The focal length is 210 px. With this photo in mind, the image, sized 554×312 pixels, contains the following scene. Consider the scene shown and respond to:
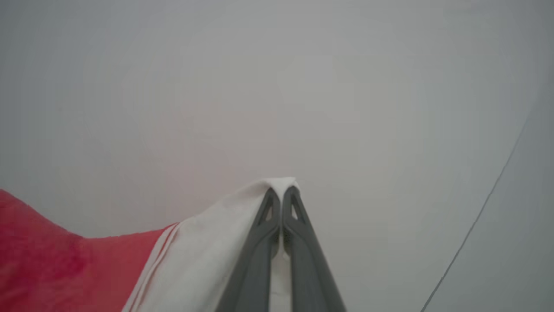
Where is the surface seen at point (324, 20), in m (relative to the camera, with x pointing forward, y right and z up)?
(0.357, 0.079, 0.225)

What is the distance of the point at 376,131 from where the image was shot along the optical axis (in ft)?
1.183

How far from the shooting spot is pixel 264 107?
1.196 ft

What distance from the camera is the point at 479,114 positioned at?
0.347 meters

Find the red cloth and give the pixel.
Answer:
[51, 268]

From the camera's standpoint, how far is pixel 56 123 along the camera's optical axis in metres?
0.384

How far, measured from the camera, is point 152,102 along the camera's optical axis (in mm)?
372

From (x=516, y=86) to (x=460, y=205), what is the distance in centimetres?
21.8

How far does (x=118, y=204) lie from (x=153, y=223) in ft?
0.250

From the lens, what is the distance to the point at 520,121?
13.59 inches

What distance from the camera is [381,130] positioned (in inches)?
14.18

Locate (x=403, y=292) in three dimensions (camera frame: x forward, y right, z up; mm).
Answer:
(384, 229, -249)

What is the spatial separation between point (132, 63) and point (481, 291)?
0.757 meters

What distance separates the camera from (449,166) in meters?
0.357

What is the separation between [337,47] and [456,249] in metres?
0.414
